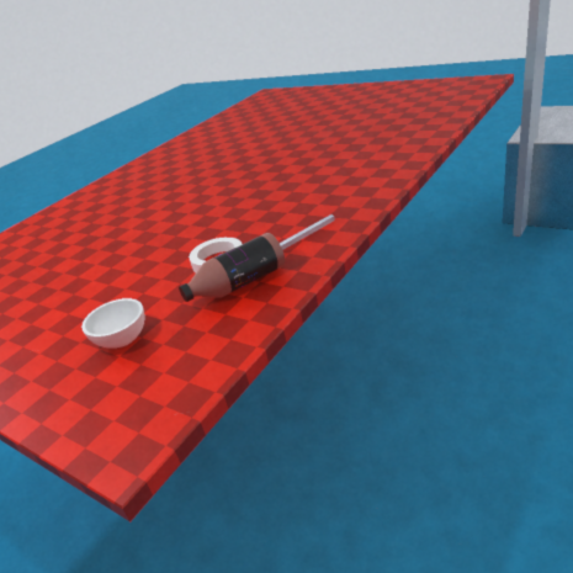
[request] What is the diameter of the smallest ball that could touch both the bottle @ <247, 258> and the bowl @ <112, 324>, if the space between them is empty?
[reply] around 2.7 inches
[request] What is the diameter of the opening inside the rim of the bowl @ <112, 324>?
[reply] around 3.6 inches
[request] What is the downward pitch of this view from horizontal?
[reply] around 32 degrees
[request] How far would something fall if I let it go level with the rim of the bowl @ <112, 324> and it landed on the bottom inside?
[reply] around 1.6 inches
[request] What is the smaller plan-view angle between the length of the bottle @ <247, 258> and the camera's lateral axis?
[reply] around 33 degrees
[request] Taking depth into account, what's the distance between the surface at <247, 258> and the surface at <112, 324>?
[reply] around 10.1 inches
